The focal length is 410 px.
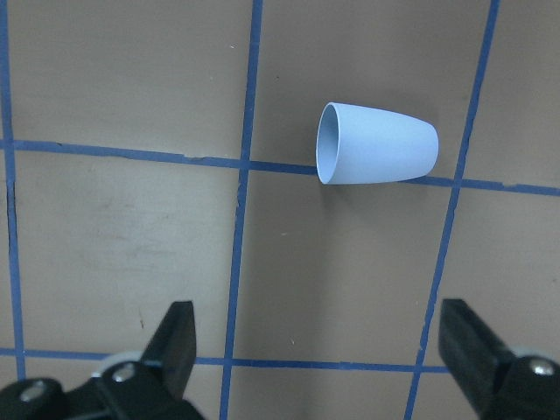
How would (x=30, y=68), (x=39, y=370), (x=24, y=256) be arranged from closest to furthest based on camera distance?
(x=30, y=68) → (x=24, y=256) → (x=39, y=370)

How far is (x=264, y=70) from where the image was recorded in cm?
41.2

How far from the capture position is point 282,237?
460mm

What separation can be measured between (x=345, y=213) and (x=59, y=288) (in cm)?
32.8

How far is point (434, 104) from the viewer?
17.12 inches

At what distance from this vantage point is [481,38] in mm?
421

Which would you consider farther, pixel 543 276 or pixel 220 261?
pixel 543 276

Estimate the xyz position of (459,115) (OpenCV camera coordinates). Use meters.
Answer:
(0.186, -0.100, 0.440)

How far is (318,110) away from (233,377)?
0.333m

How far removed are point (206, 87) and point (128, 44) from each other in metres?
0.084

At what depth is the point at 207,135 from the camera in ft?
1.390

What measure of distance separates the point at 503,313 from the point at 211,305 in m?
0.360

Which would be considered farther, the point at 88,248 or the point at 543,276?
the point at 543,276

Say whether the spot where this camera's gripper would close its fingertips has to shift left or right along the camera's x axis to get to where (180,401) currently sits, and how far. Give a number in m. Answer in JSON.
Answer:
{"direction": "left", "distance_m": 0.033}

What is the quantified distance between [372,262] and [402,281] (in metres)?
0.046

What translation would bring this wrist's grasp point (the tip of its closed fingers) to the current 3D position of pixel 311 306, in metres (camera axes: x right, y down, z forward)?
(0.018, 0.078, 0.326)

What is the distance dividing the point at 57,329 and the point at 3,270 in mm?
87

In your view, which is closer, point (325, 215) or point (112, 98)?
point (112, 98)

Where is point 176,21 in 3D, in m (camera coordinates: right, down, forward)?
(-0.107, -0.180, 0.393)

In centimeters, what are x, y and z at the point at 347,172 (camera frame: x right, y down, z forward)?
(5.5, -3.3, 37.5)

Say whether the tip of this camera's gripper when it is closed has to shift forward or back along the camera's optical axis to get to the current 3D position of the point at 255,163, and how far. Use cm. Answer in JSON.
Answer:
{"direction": "forward", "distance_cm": 27.6}

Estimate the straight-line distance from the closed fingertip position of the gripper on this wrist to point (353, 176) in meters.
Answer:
0.236

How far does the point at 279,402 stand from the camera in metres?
0.516

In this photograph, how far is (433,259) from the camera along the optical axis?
0.482m

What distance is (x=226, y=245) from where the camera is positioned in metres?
0.456

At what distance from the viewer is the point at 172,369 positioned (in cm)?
11.8

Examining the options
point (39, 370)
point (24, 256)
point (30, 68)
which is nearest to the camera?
point (30, 68)
